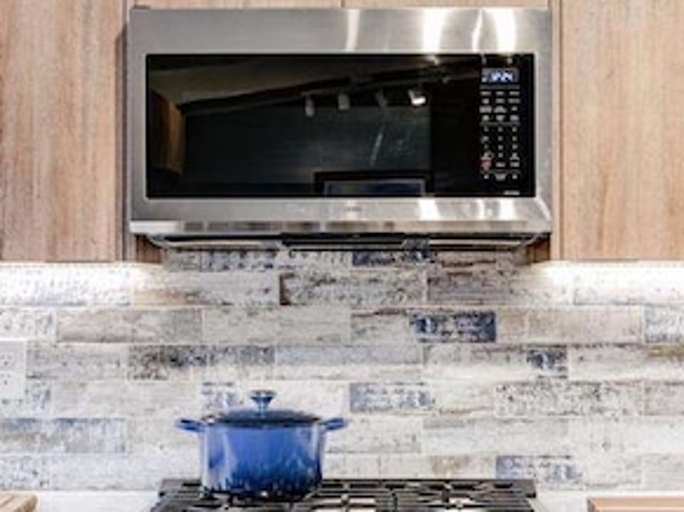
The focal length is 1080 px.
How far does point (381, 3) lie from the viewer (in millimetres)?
2177

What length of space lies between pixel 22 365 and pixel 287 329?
0.60m

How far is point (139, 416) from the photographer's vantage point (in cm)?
246

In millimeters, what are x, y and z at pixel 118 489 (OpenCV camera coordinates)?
(-503, 529, 2452)

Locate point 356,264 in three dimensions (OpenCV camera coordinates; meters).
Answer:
(0.03, 0.02, 2.46)

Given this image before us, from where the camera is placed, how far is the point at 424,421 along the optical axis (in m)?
2.43

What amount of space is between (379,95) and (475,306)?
0.59 m

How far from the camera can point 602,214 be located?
6.95 feet

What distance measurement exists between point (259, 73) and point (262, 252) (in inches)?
19.3

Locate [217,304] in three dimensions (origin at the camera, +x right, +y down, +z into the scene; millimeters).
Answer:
(-281, 110, 2466)

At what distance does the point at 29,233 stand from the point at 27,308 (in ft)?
1.18

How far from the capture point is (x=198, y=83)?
6.94 feet

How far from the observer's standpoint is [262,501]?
2.15 metres

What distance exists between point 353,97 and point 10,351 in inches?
39.4

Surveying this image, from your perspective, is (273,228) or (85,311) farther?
(85,311)

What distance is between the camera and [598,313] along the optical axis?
242 cm

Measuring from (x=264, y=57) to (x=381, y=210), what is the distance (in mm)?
371

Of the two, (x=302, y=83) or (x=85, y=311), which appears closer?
(x=302, y=83)

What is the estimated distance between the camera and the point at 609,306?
7.95 feet

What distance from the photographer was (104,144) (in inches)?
86.0
